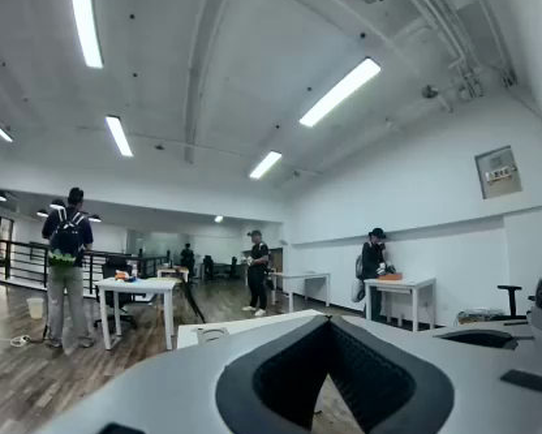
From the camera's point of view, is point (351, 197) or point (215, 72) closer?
point (215, 72)

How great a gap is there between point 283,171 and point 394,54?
3.591m

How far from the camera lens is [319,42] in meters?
1.760

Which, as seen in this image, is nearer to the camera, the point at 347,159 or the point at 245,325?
the point at 245,325

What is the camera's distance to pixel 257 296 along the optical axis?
150.16 inches

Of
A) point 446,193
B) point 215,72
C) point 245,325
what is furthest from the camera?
point 215,72

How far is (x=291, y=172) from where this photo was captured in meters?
4.961

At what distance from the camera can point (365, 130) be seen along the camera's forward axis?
108.67 inches

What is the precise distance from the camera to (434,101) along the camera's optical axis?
5.955 ft

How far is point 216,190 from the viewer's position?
16.497 ft

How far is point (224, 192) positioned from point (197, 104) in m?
2.436

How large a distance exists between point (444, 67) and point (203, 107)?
11.480 ft

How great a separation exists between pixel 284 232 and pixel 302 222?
86.0 cm

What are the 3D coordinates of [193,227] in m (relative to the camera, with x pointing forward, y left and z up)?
(6.156, 2.385, -0.311)

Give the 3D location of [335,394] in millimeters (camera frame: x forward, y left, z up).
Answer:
(1167, -411, -1395)

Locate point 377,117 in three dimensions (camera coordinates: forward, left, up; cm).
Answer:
(253.8, -155.0, 156.1)

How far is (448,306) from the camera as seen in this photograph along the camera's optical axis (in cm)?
168.3

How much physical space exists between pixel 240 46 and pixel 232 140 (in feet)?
6.781

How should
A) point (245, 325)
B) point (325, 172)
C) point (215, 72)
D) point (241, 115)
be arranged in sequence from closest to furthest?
point (245, 325), point (215, 72), point (241, 115), point (325, 172)

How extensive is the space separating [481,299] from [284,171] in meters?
4.639

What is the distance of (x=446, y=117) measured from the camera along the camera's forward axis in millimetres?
1794

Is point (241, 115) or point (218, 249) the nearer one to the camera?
point (241, 115)

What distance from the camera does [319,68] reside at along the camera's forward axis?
6.923 feet
